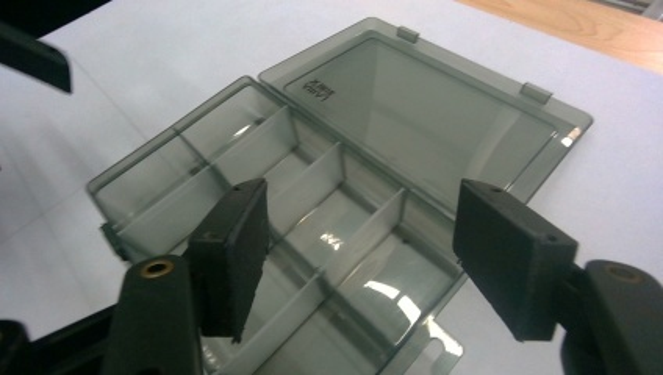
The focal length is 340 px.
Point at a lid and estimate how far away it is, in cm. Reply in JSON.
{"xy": [438, 117], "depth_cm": 25.8}
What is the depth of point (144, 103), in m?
0.306
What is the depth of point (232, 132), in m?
0.263
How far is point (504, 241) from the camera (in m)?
0.077
